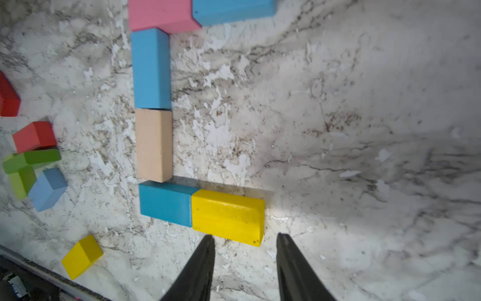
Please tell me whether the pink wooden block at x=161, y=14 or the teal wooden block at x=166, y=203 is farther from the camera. The teal wooden block, I'd say.
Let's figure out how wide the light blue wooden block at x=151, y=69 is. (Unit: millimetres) About 31 mm.
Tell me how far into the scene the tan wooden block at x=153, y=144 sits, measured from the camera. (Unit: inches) The depth is 5.8 in.
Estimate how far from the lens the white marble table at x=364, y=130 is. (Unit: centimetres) That's 10.8 cm.
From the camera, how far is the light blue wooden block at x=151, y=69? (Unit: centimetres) Estimated at 13.8 cm.
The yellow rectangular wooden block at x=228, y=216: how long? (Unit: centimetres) It measures roughly 6.1 cm.
